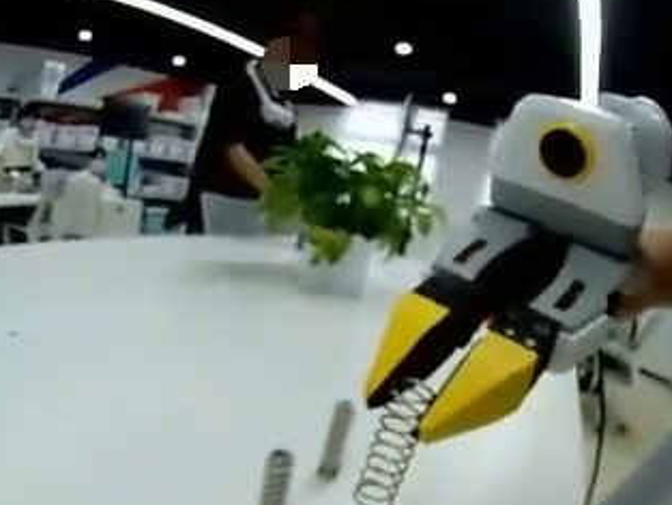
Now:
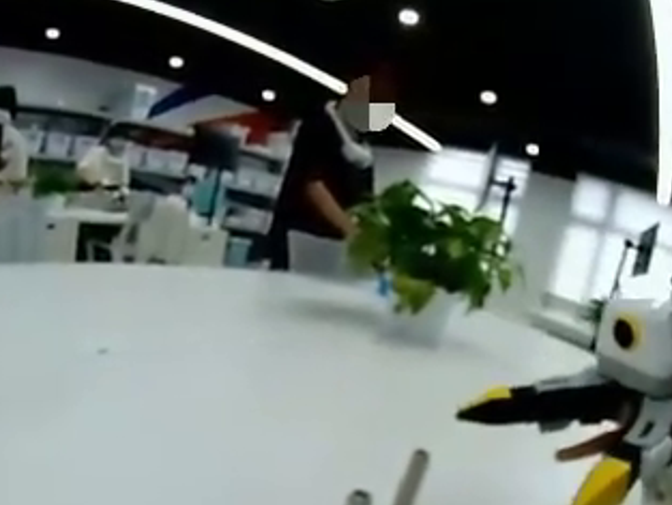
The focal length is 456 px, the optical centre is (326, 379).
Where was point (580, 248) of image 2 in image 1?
hidden
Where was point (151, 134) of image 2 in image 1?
[61, 110]
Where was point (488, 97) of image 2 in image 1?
[403, 49]
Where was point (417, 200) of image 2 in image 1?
[329, 150]
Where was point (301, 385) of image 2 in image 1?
[218, 346]
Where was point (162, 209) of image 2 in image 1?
[74, 185]
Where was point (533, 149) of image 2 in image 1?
[450, 97]
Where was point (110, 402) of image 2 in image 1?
[22, 386]
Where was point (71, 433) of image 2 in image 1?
out of view
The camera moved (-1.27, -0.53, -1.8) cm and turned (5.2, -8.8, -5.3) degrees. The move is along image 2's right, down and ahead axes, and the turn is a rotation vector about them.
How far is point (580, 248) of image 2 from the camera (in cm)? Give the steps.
In image 1: hidden, so can't triangulate
Depth ≈ 392.1 cm
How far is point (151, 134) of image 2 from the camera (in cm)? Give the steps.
In image 1: (61, 110)
Lens distortion: too large to triangulate
Depth ≈ 418.7 cm
